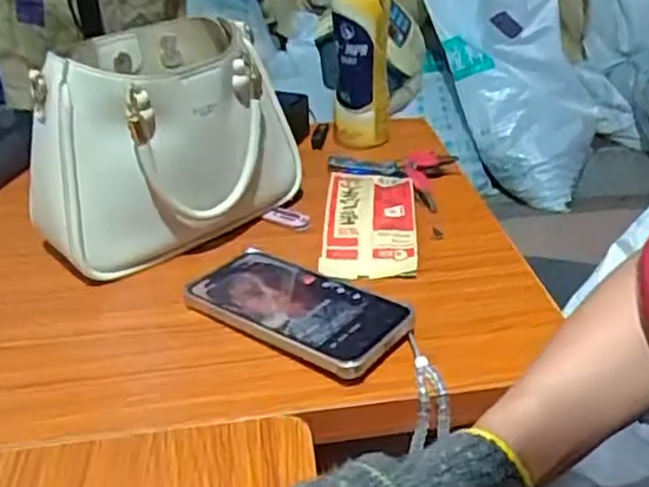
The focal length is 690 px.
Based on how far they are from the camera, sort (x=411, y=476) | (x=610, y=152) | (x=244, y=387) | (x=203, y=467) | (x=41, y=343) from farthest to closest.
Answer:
(x=610, y=152) → (x=41, y=343) → (x=244, y=387) → (x=203, y=467) → (x=411, y=476)

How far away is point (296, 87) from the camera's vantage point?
1.896 m

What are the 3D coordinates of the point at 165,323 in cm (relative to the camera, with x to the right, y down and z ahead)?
(-11.7, 5.9, 51.9)

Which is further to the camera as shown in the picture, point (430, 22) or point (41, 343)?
point (430, 22)

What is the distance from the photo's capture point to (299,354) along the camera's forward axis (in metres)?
0.468

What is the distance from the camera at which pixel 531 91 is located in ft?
5.963

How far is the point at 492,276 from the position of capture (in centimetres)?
56.1

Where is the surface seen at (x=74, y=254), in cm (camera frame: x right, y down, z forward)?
(-19.4, 0.8, 55.0)

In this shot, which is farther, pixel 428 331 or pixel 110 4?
pixel 110 4

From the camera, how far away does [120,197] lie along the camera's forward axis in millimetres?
532

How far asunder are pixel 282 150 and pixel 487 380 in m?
0.283

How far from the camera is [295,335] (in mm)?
480

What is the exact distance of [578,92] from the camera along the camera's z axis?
1882 millimetres

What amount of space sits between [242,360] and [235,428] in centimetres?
6.5

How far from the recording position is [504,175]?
1.834 metres

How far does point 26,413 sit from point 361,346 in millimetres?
215

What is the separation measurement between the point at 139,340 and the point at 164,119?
0.160 meters

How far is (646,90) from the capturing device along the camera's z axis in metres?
2.003

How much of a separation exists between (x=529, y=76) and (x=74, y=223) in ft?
5.038

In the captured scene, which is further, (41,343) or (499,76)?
(499,76)

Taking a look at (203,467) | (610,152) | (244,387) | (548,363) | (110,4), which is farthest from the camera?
(610,152)

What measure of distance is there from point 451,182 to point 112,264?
1.127ft

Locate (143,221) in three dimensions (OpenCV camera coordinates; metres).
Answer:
(-0.142, -0.018, 0.552)
